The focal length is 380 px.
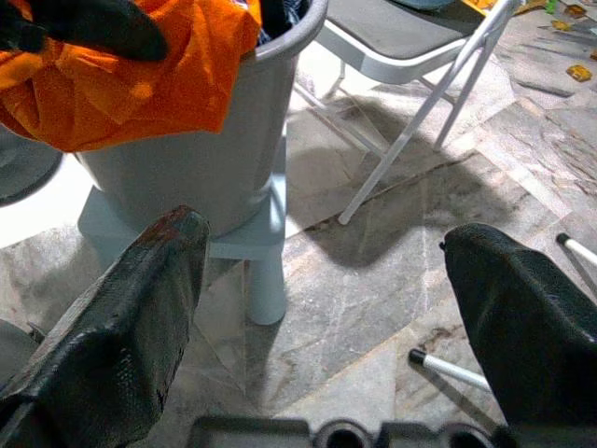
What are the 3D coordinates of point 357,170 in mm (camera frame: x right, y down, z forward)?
(161, -137, 1037)

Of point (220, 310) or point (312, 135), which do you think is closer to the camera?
point (220, 310)

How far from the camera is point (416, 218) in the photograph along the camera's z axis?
980 millimetres

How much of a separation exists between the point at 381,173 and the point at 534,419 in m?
0.812

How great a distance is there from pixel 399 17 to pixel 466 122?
0.615m

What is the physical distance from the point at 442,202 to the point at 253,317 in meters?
0.595

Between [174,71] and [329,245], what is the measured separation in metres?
0.693

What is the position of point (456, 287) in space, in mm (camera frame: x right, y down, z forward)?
(41, 17, 98)

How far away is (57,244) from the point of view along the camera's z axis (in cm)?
81.7

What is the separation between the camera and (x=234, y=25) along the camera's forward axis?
25.7 cm

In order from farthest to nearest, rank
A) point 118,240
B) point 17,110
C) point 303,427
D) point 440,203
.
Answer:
point 440,203 → point 118,240 → point 17,110 → point 303,427

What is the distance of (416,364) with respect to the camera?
0.784 metres

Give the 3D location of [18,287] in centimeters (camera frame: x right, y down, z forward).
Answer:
(-56.3, 13.3, 76.1)

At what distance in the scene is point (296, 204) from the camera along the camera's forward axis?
953 mm

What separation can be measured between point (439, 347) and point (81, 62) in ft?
2.669

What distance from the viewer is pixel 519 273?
0.072 m

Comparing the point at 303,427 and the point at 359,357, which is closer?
the point at 303,427

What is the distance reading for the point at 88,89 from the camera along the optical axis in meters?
0.230

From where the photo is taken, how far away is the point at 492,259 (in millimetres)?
80

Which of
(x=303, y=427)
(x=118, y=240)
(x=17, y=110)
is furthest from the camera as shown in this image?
(x=118, y=240)

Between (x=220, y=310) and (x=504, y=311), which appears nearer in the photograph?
(x=504, y=311)

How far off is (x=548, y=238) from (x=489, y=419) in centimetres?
51.5

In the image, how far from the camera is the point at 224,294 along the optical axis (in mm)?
812
